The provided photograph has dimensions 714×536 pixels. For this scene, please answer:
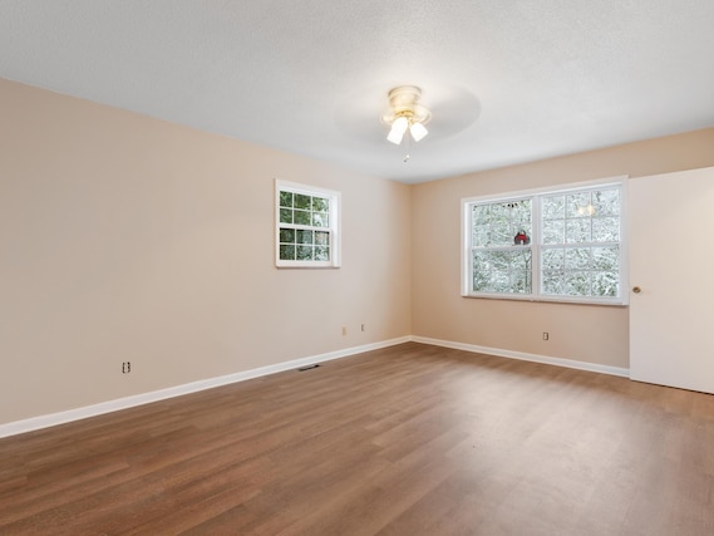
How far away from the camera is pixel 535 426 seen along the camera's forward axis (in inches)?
113

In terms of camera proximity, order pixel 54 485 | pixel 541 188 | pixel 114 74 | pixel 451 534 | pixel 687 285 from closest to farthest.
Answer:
pixel 451 534 < pixel 54 485 < pixel 114 74 < pixel 687 285 < pixel 541 188

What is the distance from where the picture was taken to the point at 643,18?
211 centimetres

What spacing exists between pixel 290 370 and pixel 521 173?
12.8 feet

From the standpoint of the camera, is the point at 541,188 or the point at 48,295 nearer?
the point at 48,295

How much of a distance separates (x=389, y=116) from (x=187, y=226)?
2183mm

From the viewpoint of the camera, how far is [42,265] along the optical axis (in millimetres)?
2854

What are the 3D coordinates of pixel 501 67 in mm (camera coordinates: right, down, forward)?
(988, -1376, 2597)

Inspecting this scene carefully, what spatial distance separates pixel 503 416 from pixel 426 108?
8.58 ft

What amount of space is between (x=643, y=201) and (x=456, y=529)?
383cm

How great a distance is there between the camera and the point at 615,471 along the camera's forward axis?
88.0 inches

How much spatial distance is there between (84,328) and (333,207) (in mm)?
3097

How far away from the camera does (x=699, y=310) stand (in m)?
3.62

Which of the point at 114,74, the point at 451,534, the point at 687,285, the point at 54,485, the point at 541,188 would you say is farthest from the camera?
the point at 541,188

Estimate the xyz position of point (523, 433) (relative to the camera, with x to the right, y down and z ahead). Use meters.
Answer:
(1.21, 1.20, 2.75)

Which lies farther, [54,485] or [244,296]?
[244,296]

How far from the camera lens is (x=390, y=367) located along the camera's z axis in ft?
15.0

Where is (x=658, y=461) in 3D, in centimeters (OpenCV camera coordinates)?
(186, 119, 236)

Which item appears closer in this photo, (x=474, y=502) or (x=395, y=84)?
(x=474, y=502)

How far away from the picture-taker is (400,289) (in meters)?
6.11

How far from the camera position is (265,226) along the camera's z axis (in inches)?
170

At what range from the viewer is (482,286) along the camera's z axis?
18.2 ft

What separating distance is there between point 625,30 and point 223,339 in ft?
13.2
